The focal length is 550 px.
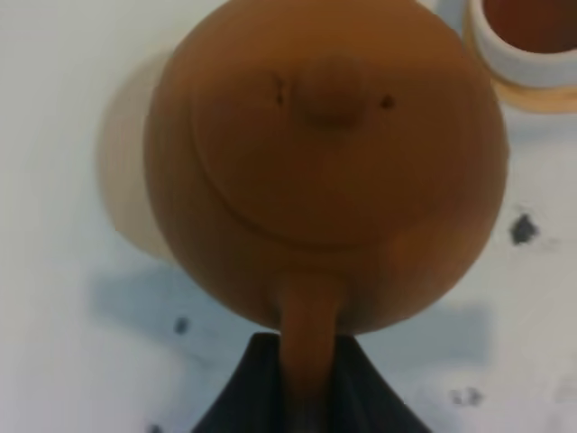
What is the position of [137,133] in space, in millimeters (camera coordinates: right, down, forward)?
(-80, -44, 283)

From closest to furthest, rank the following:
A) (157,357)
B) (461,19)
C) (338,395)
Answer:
(338,395)
(461,19)
(157,357)

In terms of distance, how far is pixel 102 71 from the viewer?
0.979ft

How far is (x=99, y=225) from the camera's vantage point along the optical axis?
295mm

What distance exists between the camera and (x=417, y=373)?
0.767 feet

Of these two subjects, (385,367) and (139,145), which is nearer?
(385,367)

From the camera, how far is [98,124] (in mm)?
297

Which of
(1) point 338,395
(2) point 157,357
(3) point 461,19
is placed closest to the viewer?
(1) point 338,395

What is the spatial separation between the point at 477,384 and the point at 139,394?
0.166m

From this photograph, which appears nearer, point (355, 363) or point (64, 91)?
point (355, 363)

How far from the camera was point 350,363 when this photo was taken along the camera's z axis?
0.104 m

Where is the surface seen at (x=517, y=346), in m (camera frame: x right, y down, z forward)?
(0.087, 0.049, 0.214)

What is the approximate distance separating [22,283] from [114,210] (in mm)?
76

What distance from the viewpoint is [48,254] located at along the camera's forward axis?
12.06 inches

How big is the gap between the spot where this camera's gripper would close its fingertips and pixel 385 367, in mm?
126

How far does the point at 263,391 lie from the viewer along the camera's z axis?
0.093 metres

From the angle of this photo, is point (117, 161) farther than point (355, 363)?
Yes

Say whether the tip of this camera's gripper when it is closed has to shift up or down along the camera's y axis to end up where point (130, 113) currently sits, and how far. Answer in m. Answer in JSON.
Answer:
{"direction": "up", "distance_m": 0.085}

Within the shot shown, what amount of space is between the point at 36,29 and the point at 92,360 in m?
0.190

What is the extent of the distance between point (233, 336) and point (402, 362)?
3.19 inches

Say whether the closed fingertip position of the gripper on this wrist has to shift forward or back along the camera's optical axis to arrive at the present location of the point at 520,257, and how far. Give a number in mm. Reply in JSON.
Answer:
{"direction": "forward", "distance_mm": 92}

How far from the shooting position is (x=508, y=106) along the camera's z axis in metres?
0.222

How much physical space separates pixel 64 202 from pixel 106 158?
0.038 m

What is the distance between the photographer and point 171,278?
27.8 cm

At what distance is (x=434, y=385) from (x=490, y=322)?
1.42 inches

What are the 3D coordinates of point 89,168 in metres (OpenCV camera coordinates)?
(-0.111, -0.028, 0.299)

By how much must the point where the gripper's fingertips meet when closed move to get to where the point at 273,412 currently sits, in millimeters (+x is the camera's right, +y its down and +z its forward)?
(-7, 4, -27)
